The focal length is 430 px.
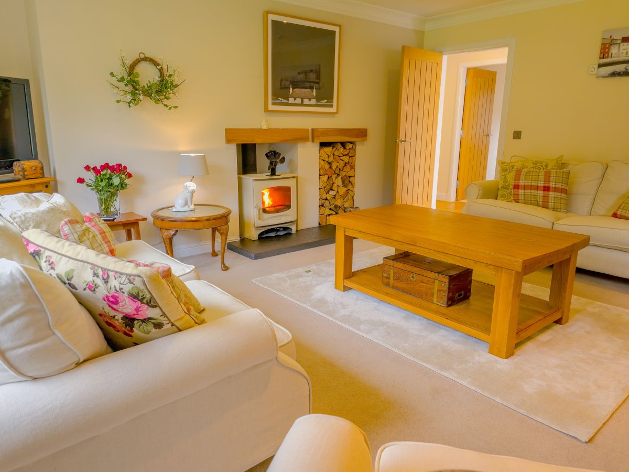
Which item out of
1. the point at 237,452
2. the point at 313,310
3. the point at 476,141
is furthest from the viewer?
the point at 476,141

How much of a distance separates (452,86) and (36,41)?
216 inches

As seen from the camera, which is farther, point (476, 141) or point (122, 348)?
point (476, 141)

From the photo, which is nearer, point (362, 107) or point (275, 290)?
point (275, 290)

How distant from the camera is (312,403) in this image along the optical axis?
5.87 feet

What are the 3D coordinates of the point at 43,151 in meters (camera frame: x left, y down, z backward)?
(2.19, -0.68, -3.46)

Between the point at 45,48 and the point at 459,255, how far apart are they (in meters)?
3.18

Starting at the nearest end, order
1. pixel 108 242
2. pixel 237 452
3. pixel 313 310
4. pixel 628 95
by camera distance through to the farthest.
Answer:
pixel 237 452, pixel 108 242, pixel 313 310, pixel 628 95

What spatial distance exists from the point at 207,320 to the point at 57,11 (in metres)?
2.84

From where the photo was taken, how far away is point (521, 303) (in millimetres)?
2748

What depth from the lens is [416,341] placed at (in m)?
2.48

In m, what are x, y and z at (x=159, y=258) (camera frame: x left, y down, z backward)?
(0.88, 0.13, -2.46)

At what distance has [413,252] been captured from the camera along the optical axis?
272cm

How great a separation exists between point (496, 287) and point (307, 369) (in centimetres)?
105

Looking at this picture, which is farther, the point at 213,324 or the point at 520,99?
the point at 520,99

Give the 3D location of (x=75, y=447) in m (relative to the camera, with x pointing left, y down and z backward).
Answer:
(0.58, 0.51, -1.04)

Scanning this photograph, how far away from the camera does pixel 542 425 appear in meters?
1.80

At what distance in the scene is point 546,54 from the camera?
4594 millimetres

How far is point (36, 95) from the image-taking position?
3.39 metres

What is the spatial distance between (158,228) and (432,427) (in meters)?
2.91

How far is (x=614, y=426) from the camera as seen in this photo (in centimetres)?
181

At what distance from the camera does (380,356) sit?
233cm

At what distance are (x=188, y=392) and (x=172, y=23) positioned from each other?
339 centimetres
